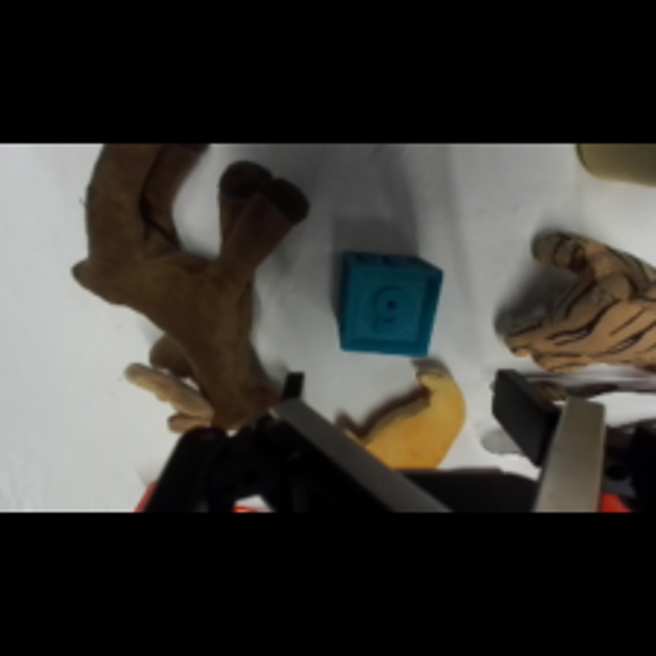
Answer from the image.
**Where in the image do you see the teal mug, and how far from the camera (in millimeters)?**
No teal mug in view.

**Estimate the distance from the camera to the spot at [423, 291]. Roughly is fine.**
About 216 millimetres.

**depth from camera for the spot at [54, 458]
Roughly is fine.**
About 309 millimetres.

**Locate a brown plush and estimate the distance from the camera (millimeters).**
[191, 294], 211 millimetres

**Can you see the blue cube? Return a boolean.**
True

